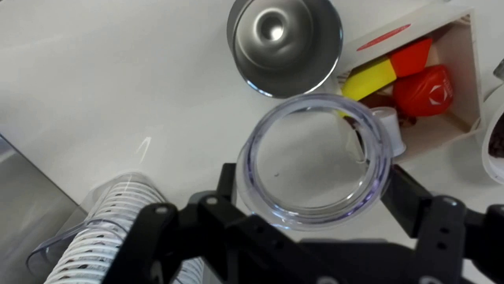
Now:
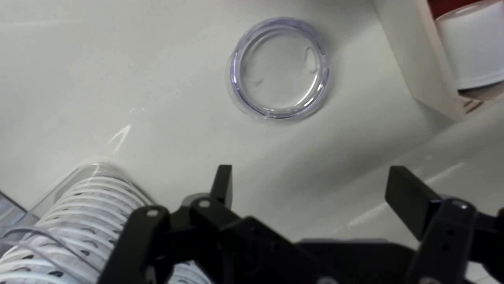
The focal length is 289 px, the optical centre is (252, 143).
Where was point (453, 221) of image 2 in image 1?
on the gripper
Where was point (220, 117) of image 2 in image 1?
[221, 149]
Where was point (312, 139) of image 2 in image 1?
[282, 168]
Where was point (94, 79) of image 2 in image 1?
[139, 119]
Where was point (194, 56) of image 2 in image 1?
[209, 111]
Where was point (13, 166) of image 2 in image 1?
[69, 170]
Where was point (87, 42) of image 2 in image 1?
[139, 96]
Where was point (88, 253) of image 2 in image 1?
hidden
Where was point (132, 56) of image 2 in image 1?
[168, 107]
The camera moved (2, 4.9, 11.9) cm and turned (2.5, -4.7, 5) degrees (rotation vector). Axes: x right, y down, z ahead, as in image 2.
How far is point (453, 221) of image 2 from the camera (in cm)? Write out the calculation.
Same point in image 1: it moves with the camera, so can't triangulate
Depth ≈ 9.8 cm
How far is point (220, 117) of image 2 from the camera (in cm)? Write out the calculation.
Same point in image 1: (221, 149)
Lens distortion: small
With the camera's turn undone = (221, 149) rotated by (-2.5, 4.7, -5) degrees = (246, 163)
Shift in y = 163 - 117 = 46 px
Pixels from centre = 163 - 143 = 20 px
Depth = (focal length × move down - pixels from centre × move ahead) / shift = (289 × 4.9 - 20 × 11.9) / 46 = (1416.1 - 238) / 46 = 1178.1 / 46 = 25.6 cm
